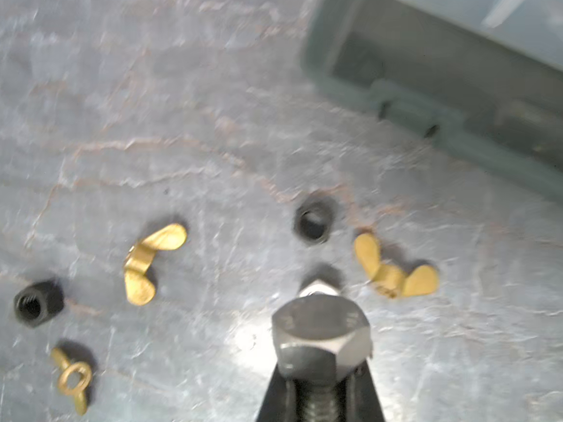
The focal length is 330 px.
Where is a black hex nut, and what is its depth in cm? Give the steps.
Pixel: (37, 302)
Endpoints: (30, 285), (46, 320)
Size in the image = √((46 - 30)² + (320 - 285)²) = 38 px
Real size ≈ 2.1 cm
Distance = focal length · real size / size in the image = 330 · 2.1 / 38 = 18.2 cm
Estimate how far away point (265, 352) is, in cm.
19.1
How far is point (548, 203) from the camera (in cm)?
17.9
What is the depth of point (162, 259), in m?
0.196
